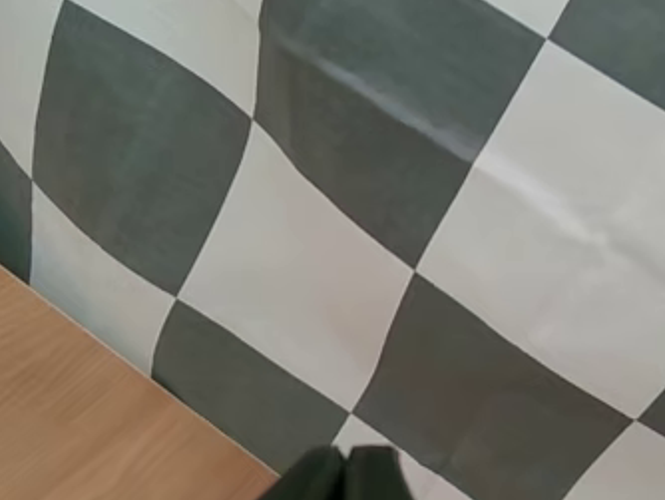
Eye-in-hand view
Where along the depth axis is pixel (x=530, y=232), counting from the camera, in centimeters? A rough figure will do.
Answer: The camera is 42 cm from pixel (x=530, y=232).
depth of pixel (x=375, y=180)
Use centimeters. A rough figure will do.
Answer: The camera is 47 cm from pixel (x=375, y=180).
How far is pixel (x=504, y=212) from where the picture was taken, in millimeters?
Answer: I'd estimate 428 mm.
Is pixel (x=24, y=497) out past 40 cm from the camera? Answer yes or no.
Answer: Yes
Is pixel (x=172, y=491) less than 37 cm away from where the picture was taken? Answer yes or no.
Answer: No
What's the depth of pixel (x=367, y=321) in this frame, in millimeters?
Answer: About 519 mm from the camera.
